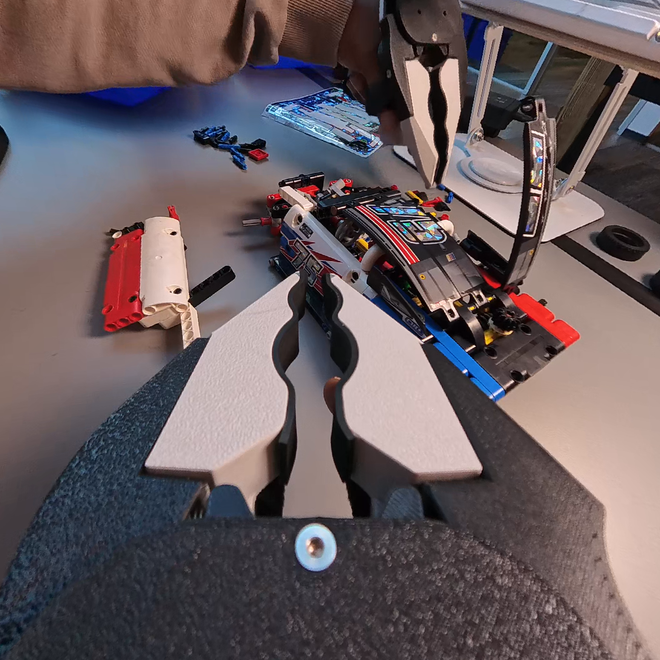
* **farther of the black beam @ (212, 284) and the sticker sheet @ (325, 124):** The sticker sheet
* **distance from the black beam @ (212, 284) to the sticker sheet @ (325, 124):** 34.0 cm
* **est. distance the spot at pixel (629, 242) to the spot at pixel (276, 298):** 41.9 cm
